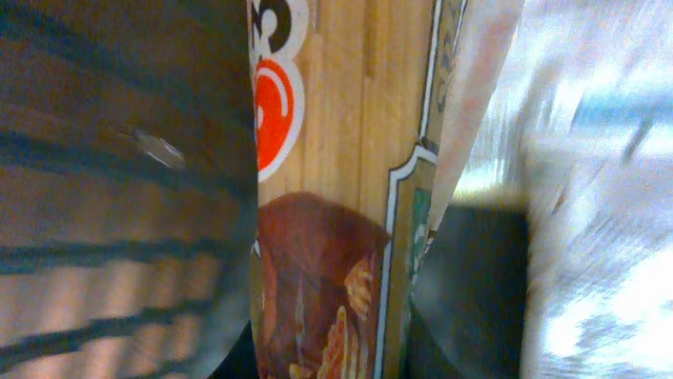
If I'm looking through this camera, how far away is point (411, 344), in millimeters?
66 mm.
